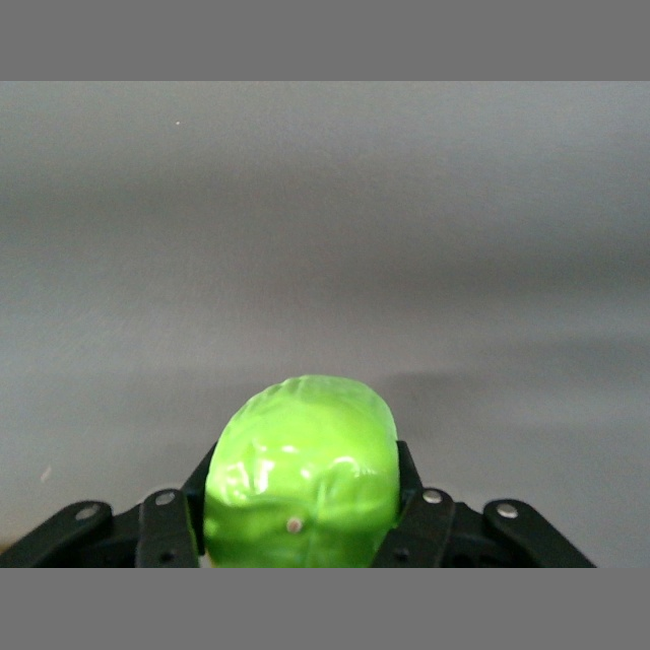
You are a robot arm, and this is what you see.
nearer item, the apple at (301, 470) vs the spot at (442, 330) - The apple at (301, 470)
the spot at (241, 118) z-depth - 0.254 m
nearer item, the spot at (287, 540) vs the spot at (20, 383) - The spot at (287, 540)
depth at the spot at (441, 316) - 0.250 m
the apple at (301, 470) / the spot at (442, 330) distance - 0.172 m
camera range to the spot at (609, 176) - 0.245 m
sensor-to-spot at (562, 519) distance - 0.249 m
